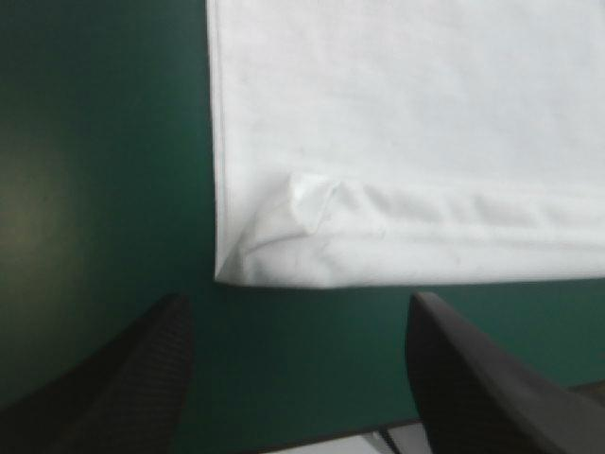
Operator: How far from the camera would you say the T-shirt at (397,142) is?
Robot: approx. 0.169m
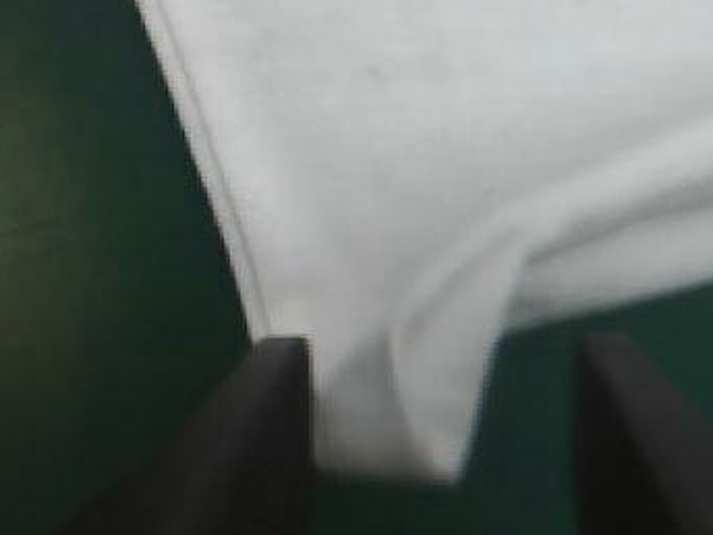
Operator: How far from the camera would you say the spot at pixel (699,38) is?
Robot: approx. 0.155m
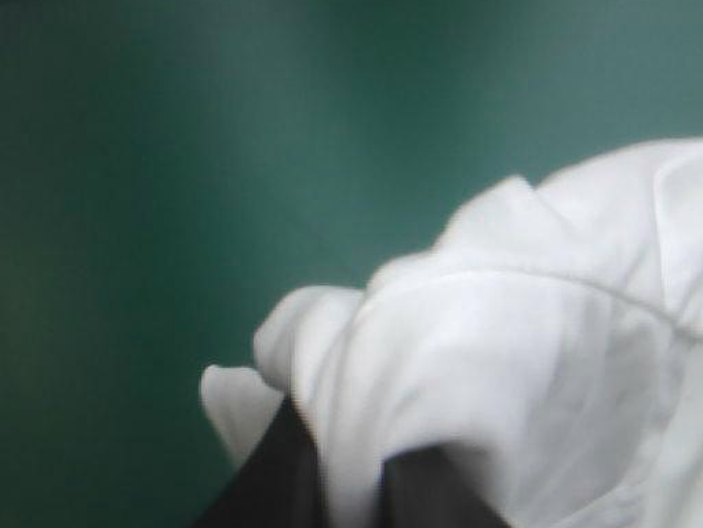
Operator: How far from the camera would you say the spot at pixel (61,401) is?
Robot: approx. 0.421m
